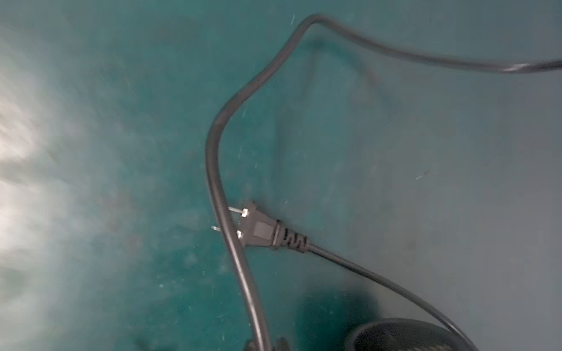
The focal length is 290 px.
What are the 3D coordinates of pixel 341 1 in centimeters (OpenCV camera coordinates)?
(4.4, -12.0, 22.6)

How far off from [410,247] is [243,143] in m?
0.154

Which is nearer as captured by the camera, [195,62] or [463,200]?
[195,62]

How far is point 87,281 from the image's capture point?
147 mm

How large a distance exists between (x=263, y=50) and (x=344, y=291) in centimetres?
16.8

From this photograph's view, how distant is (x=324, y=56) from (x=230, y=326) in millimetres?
185

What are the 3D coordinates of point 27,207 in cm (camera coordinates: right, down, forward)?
(-13.2, 1.5, 14.0)

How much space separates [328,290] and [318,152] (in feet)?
0.302

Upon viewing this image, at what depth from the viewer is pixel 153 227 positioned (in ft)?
0.533

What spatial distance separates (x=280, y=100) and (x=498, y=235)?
0.769 ft

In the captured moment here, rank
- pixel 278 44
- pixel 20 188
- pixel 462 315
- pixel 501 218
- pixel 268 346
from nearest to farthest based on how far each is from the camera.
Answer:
pixel 268 346, pixel 20 188, pixel 278 44, pixel 462 315, pixel 501 218

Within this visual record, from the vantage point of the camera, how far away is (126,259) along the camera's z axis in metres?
0.156

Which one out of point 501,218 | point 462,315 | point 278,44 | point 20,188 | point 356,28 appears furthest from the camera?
point 501,218

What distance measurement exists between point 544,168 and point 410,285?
19.7cm

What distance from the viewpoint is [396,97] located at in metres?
0.239

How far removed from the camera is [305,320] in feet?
0.638

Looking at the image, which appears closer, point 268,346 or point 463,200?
point 268,346

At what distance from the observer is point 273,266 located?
189mm

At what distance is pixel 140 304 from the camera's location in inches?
6.14

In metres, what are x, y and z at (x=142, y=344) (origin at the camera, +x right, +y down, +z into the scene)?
(-0.080, 0.091, 0.155)

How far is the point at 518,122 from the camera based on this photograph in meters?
0.296

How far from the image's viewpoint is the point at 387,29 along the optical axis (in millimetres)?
241

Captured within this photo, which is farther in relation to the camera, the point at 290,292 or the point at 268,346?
the point at 290,292
